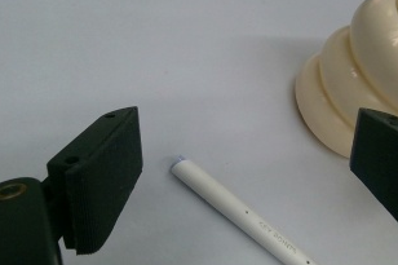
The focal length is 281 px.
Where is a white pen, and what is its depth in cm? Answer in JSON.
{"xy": [246, 216], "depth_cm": 16.4}
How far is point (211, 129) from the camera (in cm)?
19.4
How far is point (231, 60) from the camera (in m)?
0.234
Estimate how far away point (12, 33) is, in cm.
16.6
